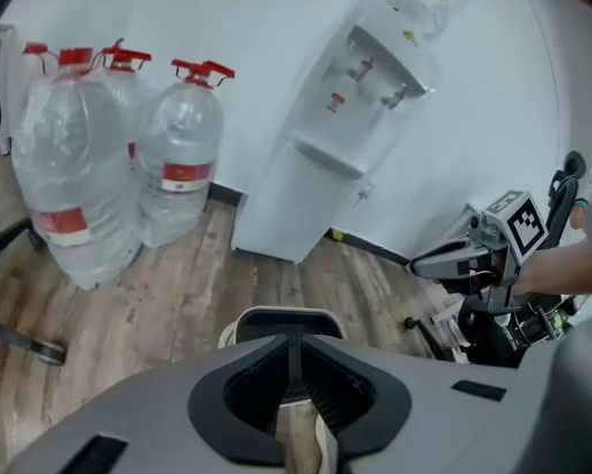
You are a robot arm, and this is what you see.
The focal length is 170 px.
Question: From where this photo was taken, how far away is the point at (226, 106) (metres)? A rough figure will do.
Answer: Looks like 0.53 m.

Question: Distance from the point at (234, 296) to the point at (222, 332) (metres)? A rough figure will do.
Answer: Approximately 0.12 m.

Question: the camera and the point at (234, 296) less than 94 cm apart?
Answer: yes

